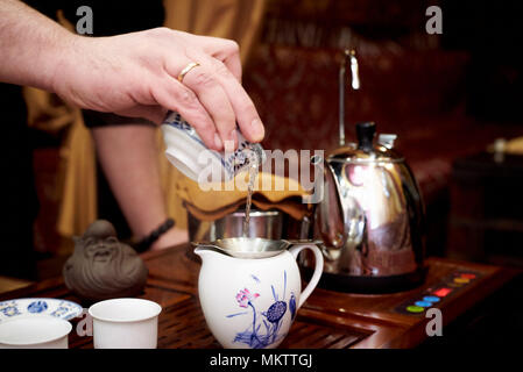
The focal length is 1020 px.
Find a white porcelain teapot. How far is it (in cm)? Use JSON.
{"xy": [253, 290], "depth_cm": 86.6}
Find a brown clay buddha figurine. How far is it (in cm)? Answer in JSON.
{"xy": [104, 265], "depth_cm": 100.5}
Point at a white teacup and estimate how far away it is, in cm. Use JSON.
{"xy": [125, 323], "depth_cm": 84.7}
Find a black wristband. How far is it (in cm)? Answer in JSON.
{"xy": [154, 235], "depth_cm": 134.1}
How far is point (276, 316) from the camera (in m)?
0.879
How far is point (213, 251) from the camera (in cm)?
89.3
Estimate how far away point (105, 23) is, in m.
1.395
